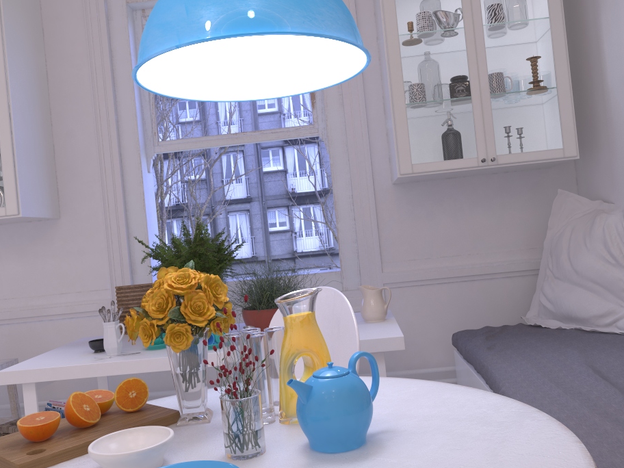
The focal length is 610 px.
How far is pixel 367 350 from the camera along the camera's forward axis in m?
2.18

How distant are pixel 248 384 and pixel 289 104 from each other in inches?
97.7

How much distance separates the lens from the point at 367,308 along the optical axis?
8.37ft

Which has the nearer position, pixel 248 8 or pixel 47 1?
pixel 248 8

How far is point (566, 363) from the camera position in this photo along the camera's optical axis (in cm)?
208

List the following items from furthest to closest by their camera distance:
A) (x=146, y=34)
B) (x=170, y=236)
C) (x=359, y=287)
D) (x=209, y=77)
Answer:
(x=170, y=236)
(x=359, y=287)
(x=209, y=77)
(x=146, y=34)

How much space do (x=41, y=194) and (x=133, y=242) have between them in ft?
1.70

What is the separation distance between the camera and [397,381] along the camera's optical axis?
150cm

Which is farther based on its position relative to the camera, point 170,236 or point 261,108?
point 170,236

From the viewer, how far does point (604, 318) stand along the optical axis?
2551 mm

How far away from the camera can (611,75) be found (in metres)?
2.60

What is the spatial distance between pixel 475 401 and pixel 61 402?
2367 mm

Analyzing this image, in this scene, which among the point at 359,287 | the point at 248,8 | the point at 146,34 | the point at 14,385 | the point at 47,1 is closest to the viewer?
the point at 248,8

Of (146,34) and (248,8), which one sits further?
(146,34)

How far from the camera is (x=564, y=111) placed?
8.97ft

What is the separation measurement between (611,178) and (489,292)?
2.70 ft

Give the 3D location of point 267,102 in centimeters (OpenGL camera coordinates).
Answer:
(-25, 73, -337)

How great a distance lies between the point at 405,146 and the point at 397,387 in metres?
1.56

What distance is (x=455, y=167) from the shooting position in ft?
9.07

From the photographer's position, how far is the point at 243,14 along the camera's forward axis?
3.93 ft

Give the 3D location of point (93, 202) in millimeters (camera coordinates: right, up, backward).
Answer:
(-1180, 168, -3280)

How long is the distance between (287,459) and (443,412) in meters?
0.35

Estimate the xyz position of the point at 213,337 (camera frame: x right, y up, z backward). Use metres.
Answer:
(-0.37, -0.39, -2.31)
